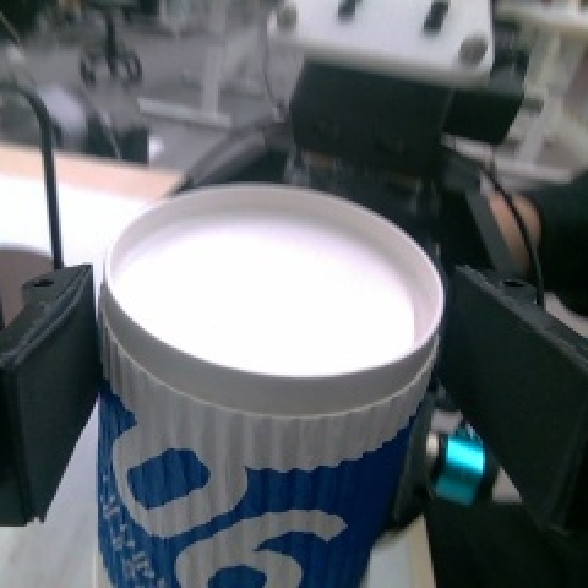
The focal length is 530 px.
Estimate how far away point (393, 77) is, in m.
0.135
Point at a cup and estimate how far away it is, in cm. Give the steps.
Pixel: (270, 292)
Opposite edges: (106, 385), (425, 385)
Size in the image = 425 - 106 = 319 px
Physical size ~ 5.0 cm
Distance from the camera = focal length * physical size / size in the image = 530 * 5.0 / 319 = 8.3 cm
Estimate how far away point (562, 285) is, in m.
0.281
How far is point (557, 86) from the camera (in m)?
2.504
